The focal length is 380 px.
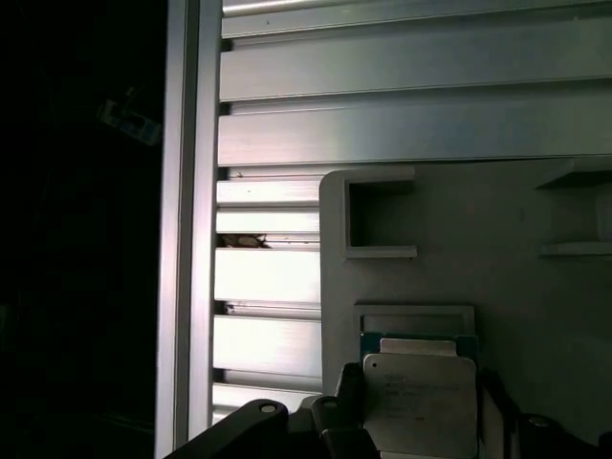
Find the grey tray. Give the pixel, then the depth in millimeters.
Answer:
[496, 239], 174 millimeters

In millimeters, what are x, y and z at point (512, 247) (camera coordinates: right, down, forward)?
(95, 5, 172)

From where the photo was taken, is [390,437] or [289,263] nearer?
[390,437]

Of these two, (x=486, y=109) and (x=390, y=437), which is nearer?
(x=390, y=437)

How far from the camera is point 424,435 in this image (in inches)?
4.61

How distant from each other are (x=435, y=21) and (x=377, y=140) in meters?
0.07

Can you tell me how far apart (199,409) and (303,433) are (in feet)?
0.47

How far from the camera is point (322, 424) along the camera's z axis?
0.09 meters

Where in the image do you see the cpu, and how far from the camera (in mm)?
[417, 396], 120 mm

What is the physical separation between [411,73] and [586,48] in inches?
3.15

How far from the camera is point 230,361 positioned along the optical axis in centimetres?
21.6

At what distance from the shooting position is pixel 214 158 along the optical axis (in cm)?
22.1

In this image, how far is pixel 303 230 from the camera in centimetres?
21.0

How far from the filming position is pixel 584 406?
16.3 cm

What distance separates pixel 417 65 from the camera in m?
0.20

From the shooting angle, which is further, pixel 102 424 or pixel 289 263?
pixel 102 424

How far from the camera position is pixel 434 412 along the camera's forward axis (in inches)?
4.64

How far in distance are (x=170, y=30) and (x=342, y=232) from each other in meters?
0.17

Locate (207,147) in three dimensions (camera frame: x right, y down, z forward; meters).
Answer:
(-0.057, -0.052, 0.222)
